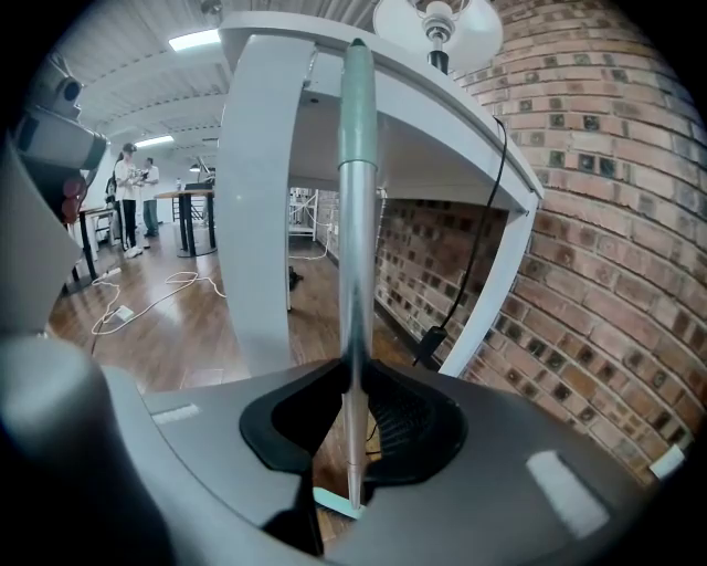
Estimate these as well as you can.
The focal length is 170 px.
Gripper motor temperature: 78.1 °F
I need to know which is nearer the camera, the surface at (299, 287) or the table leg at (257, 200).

the table leg at (257, 200)

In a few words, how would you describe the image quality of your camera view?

Fisheye distortion, dark corners, slightly soft

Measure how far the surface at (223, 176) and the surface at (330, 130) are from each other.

0.132 m

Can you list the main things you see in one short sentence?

I see a pen in a gripper, a white table, a lamp, a brick wall, cables on a wooden floor, and people in the background.

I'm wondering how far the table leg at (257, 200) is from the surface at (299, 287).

1.188 m

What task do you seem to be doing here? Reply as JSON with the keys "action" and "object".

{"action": "holding", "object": "pen"}

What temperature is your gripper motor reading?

My gripper motor is reading 78.1 °F.

